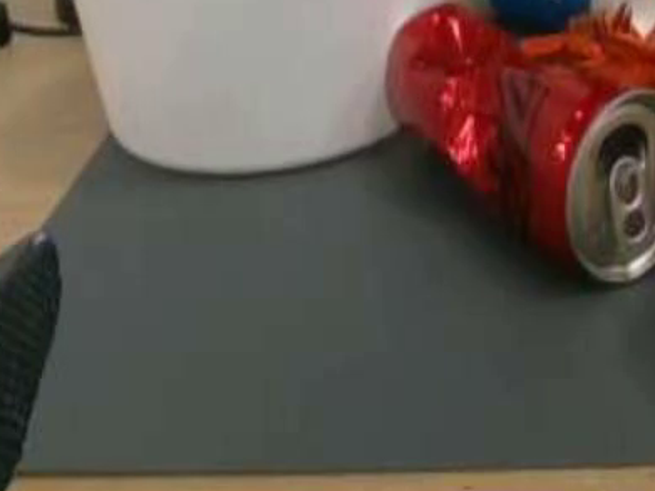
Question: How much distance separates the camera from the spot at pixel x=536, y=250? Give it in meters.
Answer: About 0.311 m

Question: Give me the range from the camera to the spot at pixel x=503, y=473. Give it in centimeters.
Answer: About 22.5 cm

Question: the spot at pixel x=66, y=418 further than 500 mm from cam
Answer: No

